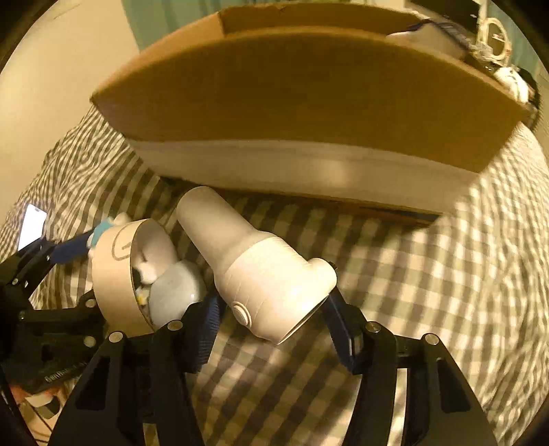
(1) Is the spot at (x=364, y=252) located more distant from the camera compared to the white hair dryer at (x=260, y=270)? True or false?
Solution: True
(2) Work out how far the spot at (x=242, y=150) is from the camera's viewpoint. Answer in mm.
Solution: It's 106 mm away.
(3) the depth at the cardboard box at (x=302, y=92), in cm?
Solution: It's 6.7 cm away.
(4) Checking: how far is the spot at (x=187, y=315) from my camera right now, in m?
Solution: I'd say 0.085 m.
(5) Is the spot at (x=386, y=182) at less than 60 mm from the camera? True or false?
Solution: False
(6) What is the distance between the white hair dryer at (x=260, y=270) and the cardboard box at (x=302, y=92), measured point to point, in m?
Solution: Estimated: 0.075 m.
